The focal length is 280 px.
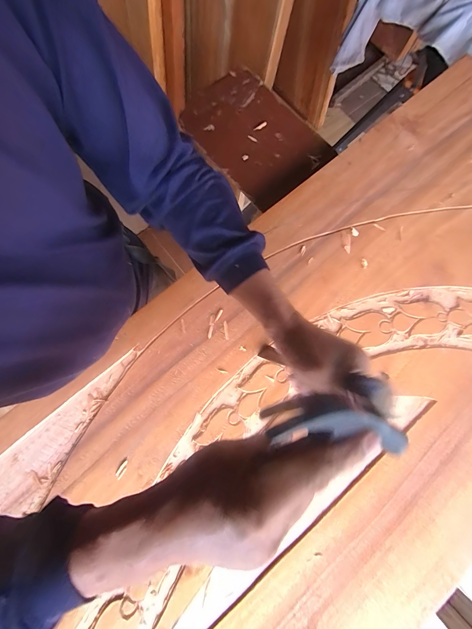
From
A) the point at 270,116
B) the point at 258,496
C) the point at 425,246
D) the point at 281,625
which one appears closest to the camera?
the point at 258,496

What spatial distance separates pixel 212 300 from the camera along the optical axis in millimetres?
442

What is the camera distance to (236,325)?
17.31 inches

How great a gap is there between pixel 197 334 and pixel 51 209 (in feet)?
0.848

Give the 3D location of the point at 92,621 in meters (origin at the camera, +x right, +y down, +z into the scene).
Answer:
(-0.190, 0.408, 0.366)

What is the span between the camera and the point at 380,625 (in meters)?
0.368

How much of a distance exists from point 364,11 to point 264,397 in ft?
3.471

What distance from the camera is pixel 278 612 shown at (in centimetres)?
36.8

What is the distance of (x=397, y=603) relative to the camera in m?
0.374

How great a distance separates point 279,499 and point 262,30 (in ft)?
3.250

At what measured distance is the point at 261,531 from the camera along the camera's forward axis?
177 mm

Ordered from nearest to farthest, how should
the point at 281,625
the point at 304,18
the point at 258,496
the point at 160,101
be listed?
the point at 258,496
the point at 160,101
the point at 281,625
the point at 304,18

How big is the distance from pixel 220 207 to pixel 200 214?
0.080 ft

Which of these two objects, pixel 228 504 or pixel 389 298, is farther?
pixel 389 298

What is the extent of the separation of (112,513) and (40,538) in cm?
5.9

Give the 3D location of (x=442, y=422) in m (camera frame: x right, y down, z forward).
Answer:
(0.313, 0.164, 0.419)

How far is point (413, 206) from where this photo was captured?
19.17 inches

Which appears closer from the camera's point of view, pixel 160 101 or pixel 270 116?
pixel 160 101

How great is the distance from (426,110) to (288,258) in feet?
1.277

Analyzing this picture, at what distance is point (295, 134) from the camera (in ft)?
1.776

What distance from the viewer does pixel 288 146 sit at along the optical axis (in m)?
0.538

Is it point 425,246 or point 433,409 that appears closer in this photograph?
point 433,409

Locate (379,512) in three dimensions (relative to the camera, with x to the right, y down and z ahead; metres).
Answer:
(0.206, 0.283, 0.395)
